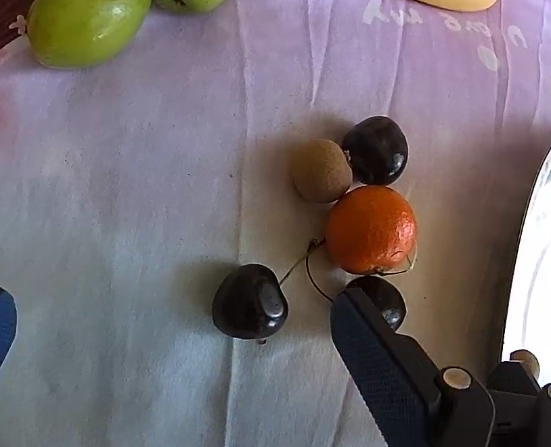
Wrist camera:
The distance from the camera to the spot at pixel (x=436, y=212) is 19.9 cm.
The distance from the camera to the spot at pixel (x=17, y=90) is 14.3 cm.
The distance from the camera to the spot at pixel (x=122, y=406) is 14.4 cm.
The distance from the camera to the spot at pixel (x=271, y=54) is 17.8 cm.
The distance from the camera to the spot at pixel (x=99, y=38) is 13.6 cm.
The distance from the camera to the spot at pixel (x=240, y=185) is 16.8 cm.
